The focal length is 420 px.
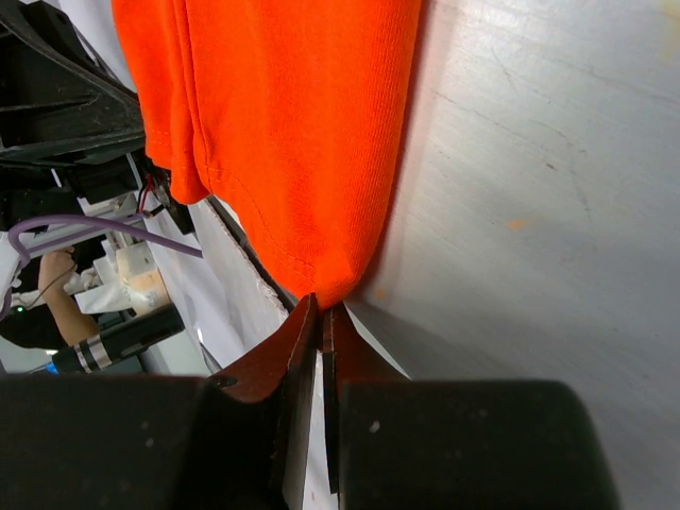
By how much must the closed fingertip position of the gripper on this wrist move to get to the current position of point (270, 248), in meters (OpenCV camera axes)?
(-0.020, -0.022, 0.008)

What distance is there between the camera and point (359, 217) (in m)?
0.104

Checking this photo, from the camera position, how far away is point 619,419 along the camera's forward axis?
7.4 centimetres

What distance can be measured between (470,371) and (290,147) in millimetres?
79

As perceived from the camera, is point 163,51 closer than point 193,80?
No

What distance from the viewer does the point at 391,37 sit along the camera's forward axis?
0.247ft

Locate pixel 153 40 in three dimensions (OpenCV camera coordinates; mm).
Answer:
(-86, -102, 190)

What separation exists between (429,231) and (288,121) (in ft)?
0.170

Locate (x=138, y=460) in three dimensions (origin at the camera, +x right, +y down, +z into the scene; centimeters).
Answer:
(-1.5, 1.4, 3.0)

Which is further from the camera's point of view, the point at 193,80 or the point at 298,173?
the point at 193,80

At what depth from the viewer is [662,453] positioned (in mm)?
70

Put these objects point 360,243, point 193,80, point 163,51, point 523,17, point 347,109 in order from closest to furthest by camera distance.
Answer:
point 523,17 → point 347,109 → point 360,243 → point 193,80 → point 163,51

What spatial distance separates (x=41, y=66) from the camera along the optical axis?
0.230 m

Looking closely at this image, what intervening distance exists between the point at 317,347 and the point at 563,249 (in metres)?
0.056

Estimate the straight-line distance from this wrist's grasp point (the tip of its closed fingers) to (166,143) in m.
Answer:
0.144

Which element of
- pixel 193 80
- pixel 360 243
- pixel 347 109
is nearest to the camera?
pixel 347 109

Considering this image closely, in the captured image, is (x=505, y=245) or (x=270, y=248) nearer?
(x=505, y=245)

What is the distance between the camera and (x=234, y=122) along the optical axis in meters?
0.149

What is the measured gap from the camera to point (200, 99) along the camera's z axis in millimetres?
159

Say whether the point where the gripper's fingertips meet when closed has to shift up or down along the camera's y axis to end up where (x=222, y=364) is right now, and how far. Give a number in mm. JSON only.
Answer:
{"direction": "down", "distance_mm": 157}

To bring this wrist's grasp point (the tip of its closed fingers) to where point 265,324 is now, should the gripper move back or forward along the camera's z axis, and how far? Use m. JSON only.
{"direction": "forward", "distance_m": 0.115}

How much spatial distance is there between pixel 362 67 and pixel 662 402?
78mm

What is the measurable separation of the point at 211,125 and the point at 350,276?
8.9 cm

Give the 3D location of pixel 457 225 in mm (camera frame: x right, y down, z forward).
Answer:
(25, -8, 89)

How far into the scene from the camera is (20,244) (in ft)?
1.164

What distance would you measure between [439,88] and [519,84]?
0.017 m

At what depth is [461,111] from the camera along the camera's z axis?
7.6cm
